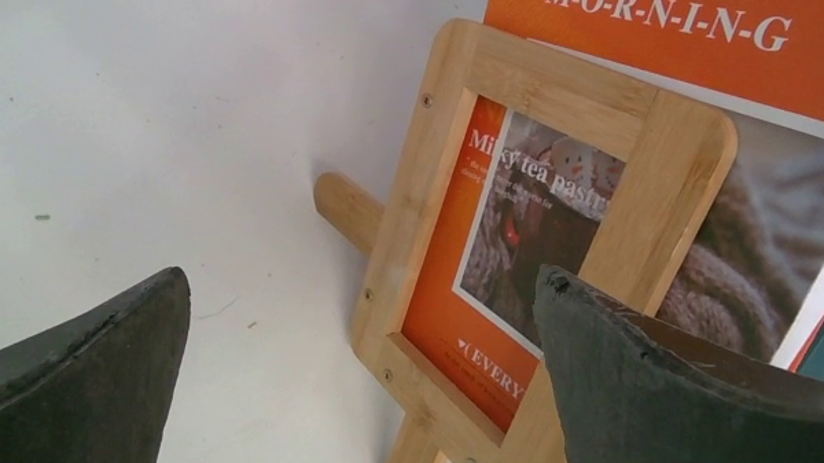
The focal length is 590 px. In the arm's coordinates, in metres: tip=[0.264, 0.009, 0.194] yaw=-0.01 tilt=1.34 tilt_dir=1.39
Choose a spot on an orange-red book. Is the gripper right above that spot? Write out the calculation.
Orange-red book: pixel (743, 3)
Going straight down, the gripper lands at: (140, 371)
Error right in the image ~ 0.107 m
Error up in the image ~ 0.096 m
Image right, in the arm's axes = (cos(yaw), sin(yaw)) = (cos(-0.01), sin(-0.01)) = (1.000, -0.010)
Image up, in the arm's axes = (-sin(yaw), cos(yaw)) = (0.010, 1.000)
Move = error right * image right + error up * image up = 0.107 * (1.000, -0.010) + 0.096 * (0.010, 1.000) = (0.108, 0.095) m
Goal = tip + move = (0.264, 0.009) + (0.108, 0.095) = (0.372, 0.104) m
Length of the move = sqrt(0.108**2 + 0.095**2) = 0.144 m
Lined up (within 0.02 m)? 0.144 >= 0.02, so no
